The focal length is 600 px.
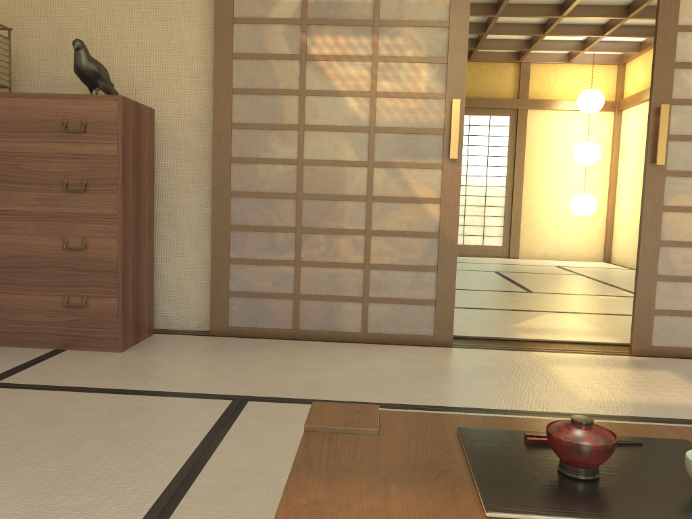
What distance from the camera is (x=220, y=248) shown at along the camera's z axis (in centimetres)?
324

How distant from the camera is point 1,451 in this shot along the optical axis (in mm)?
1708

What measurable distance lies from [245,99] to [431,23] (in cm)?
104

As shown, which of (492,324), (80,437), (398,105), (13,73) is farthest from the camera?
(492,324)

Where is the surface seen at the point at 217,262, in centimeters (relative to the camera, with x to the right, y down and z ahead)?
(-69, 2, 324)

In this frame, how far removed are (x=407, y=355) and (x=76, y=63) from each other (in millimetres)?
2137

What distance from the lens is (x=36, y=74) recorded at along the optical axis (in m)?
3.32

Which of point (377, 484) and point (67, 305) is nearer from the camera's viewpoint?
point (377, 484)

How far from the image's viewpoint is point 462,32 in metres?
3.06

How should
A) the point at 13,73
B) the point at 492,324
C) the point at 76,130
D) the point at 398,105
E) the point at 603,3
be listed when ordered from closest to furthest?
the point at 76,130, the point at 398,105, the point at 13,73, the point at 492,324, the point at 603,3

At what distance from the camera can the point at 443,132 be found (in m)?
3.12

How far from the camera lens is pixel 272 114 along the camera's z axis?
10.4ft

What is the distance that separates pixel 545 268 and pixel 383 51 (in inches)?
207

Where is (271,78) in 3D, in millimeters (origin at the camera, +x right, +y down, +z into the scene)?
(-392, -953, 3148)

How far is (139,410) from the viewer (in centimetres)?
207

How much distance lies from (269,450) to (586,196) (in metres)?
7.58

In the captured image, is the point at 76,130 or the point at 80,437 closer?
the point at 80,437

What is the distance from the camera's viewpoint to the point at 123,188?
277 centimetres

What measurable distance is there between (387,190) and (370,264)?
1.33 ft

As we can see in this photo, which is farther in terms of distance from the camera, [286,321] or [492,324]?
[492,324]

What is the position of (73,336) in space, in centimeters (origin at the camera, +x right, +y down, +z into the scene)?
(-129, 36, 283)

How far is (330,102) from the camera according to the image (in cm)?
314

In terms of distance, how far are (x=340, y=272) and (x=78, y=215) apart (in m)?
1.32
